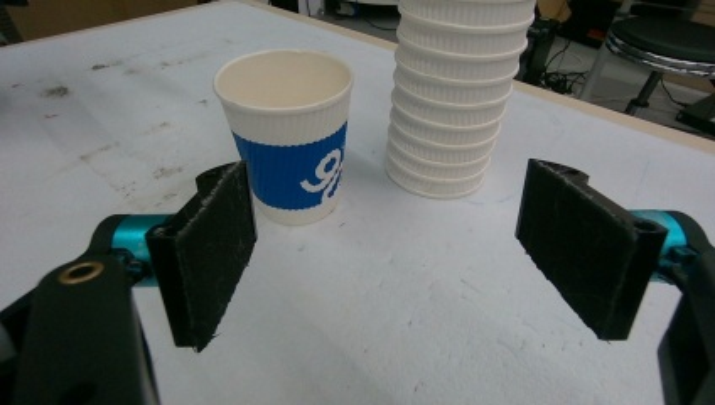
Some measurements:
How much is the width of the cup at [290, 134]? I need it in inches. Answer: 2.5 in
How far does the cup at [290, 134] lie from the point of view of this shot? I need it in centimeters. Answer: 19.1 cm
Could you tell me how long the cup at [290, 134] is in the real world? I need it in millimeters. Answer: 110 mm
